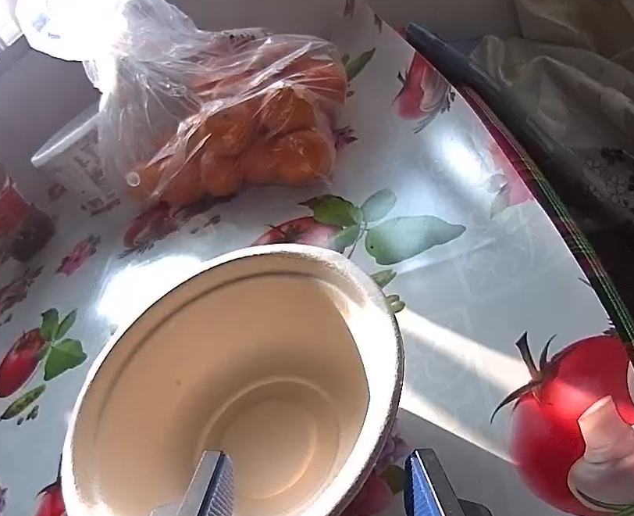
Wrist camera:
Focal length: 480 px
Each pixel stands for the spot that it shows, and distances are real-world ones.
**Based on this photo, what's the distance between the point at (87,199) and the point at (93,381)? Roughly is fine.**
14 in or so.

**Does the gap between the lens and the point at (87,199) exceed 10 in? (yes/no)**
Yes.

**Need depth of the point at (162,301) from the camera. Roughly is fine.**
The depth is 8 in.

**Please tell me the depth of the point at (93,381) as seen from the camera. Roughly is fine.**
Around 7 in.

**Relative to the camera, is the point at (566,482) farther off than the point at (389,464)? (yes/no)**
No.

**When you look at this picture and think about how far things are from the camera, which would you say is nearer, the point at (578,456) or the point at (632,231)?**
The point at (578,456) sits closer.

**Estimate how far the point at (578,456) lies from the point at (162,301) in the physical scene. Roughly is fine.**
It comes to 7 in.

